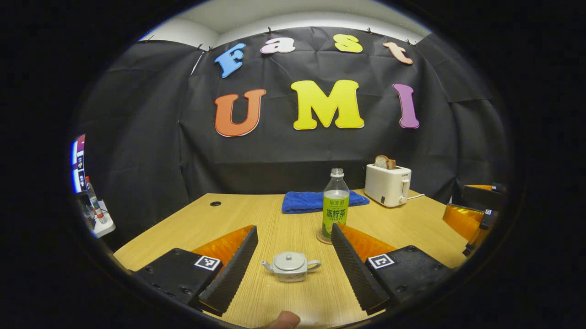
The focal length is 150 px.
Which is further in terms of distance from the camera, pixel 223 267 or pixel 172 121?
pixel 172 121

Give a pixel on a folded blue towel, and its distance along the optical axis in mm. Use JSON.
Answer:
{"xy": [316, 202], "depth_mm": 516}

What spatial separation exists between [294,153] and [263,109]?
0.975 ft

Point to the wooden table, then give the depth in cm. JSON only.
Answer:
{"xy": [192, 228], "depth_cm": 34.6}

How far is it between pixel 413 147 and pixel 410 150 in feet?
0.099

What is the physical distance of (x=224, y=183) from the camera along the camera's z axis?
72.5 cm

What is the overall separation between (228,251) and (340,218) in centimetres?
25.7

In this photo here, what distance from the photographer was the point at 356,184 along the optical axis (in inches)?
25.53

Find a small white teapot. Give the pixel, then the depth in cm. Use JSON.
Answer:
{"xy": [290, 266], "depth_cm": 17.3}

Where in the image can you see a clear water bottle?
(335, 208)

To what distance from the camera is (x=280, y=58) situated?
619 millimetres

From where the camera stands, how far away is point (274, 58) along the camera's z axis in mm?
624

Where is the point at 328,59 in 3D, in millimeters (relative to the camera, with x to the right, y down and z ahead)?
(203, -683, 575)

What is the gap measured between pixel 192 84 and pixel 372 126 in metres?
1.116

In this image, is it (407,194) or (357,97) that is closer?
(407,194)

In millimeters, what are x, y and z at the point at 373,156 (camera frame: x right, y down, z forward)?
(379, -58, 608)

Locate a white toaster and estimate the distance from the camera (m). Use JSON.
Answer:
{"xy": [388, 184], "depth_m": 0.424}

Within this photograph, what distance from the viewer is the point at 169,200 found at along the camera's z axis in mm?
597

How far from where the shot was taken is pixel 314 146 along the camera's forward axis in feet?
2.119

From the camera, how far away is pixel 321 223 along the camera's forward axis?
16.18 inches

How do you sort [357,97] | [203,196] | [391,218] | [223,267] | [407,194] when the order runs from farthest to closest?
[203,196]
[357,97]
[407,194]
[391,218]
[223,267]

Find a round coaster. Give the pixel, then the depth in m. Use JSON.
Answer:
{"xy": [322, 237], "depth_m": 0.327}

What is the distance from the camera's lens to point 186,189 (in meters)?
0.712
